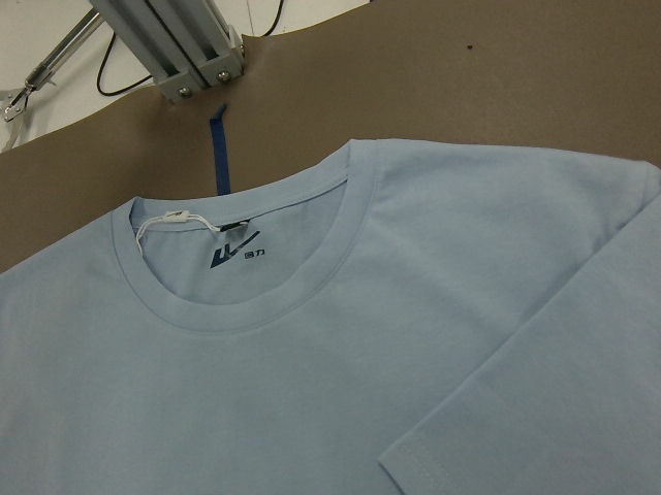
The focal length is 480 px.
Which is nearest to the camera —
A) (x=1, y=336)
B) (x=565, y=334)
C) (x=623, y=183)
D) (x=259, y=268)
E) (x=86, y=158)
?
(x=565, y=334)

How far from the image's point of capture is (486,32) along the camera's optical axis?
321mm

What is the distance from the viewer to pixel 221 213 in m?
0.320

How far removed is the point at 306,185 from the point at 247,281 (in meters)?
0.073

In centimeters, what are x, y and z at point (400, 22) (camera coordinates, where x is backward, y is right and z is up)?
(-34.7, 5.0, 16.3)

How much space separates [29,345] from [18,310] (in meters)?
0.033

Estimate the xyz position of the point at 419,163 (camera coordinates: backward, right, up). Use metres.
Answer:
(-0.290, 0.054, 0.050)

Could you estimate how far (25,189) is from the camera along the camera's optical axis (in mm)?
389

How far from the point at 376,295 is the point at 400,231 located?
1.60 inches

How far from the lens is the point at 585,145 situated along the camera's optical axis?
0.268m

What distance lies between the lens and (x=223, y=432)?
0.259 m

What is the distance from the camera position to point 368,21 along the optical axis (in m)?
0.356

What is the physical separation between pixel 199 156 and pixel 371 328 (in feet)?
0.606

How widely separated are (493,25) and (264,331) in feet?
0.826

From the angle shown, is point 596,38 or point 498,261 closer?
point 498,261

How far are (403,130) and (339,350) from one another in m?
0.146

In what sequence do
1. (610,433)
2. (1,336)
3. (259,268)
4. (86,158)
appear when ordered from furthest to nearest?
(86,158)
(1,336)
(259,268)
(610,433)

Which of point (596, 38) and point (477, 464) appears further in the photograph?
point (596, 38)

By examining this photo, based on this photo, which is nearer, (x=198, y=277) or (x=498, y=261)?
(x=498, y=261)

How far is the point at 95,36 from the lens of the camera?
64.2 cm

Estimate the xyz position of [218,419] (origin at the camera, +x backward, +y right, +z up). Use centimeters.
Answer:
(-26.2, -6.2, -9.5)

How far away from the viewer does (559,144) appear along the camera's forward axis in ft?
0.895

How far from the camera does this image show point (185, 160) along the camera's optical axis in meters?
0.351
